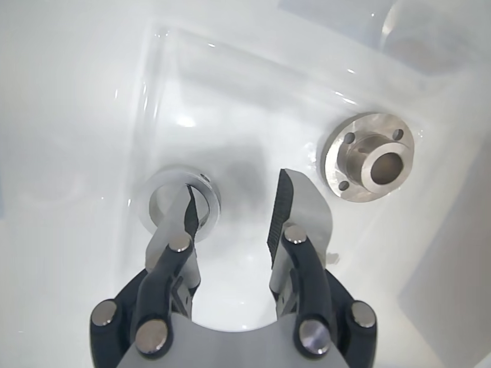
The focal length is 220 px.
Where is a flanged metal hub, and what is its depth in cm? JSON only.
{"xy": [367, 157], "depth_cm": 13.1}
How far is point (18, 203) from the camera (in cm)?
14.6
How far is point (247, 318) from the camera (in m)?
0.204
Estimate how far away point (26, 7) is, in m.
0.104
